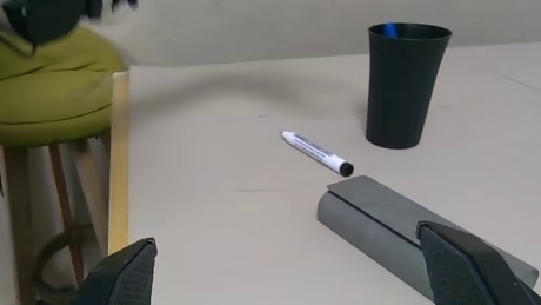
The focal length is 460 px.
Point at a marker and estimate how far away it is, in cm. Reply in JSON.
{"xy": [299, 141], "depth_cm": 50.6}
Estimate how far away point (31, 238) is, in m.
1.081
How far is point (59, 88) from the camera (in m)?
0.864
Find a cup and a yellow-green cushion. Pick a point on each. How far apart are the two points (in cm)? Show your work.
Cup: at (406, 52), depth ≈ 44.5 cm
Yellow-green cushion: at (51, 97), depth ≈ 84.2 cm
Gap in the image plane ≈ 52.1 cm
Depth gap = 84.2 − 44.5 = 39.7 cm
Distance = √(gap in the image plane² + depth gap²) = √(52.1² + 39.7²) = 65.5 cm
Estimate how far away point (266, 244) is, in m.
0.368
